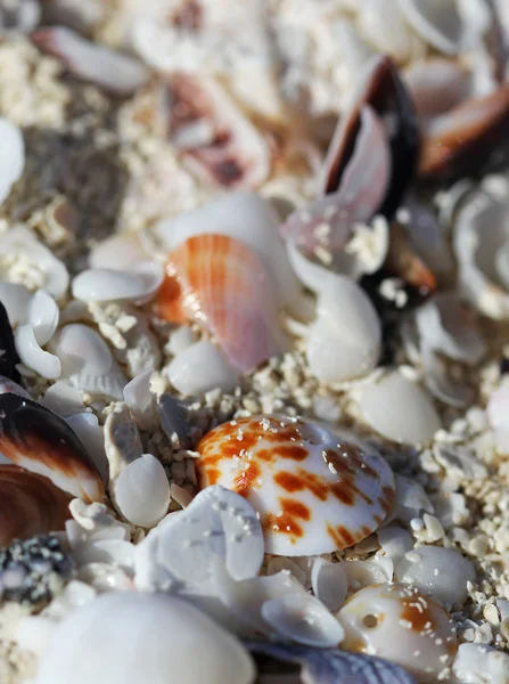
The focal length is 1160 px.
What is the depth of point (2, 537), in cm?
11.6
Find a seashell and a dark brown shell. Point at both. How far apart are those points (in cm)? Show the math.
Seashell: pixel (300, 481), depth ≈ 12.5 cm
Dark brown shell: pixel (399, 133), depth ≈ 15.6 cm
Offset in the image plane ≈ 4.5 cm
Depth offset = 15.6 - 12.5 = 3.1 cm
Straight-line distance = √(offset in the image plane² + depth offset²) = √(4.5² + 3.1²) = 5.5 cm
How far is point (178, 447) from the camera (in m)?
0.130
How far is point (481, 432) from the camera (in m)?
0.145
